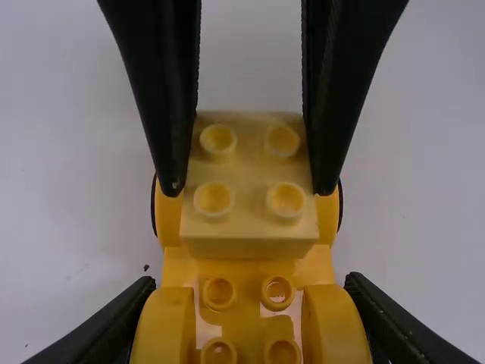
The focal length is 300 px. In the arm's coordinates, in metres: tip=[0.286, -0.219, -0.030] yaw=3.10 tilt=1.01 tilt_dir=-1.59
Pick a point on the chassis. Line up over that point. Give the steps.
Chassis: at (256, 334)
Spot straight below the gripper: (250, 292)
Offset right in the picture ≈ 0.003 m
Offset up in the picture ≈ -0.013 m
Picture right, in the arm's axes = (cos(yaw), sin(yaw)) = (cos(3.10), sin(3.10)) = (-0.999, 0.042)
Picture up, in the arm's axes = (-sin(yaw), cos(yaw)) = (-0.042, -0.999)
Move = offset right × picture right + offset up × picture up = 0.003 × (-0.999, 0.042) + (-0.013) × (-0.042, -0.999) = (-0.002, 0.013) m
New position = tip + move = (0.286, -0.219) + (-0.002, 0.013) = (0.284, -0.206) m
Length of the move = √((-0.002)² + 0.013²) = 0.013 m
Lined up before moving (within 0.02 m)? 0.013 < 0.02, so yes
